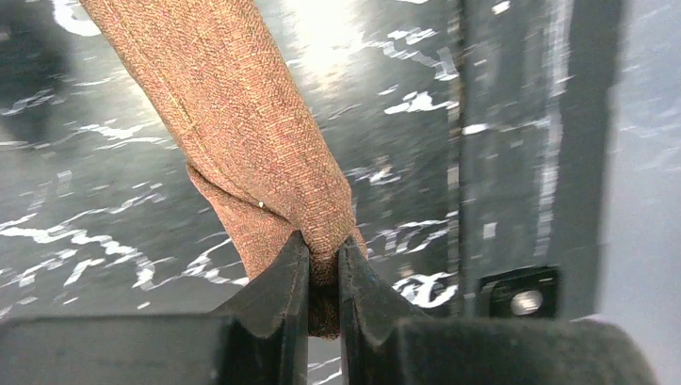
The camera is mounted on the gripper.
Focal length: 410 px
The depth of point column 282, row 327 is 7cm.
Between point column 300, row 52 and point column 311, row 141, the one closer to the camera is point column 311, row 141.
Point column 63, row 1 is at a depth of 19cm.
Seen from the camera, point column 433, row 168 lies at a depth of 27cm.
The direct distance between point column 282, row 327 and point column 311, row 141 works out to 7cm.
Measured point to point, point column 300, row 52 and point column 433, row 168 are 11cm apart.
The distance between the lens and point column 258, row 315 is 8cm.
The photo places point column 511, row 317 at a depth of 32cm.
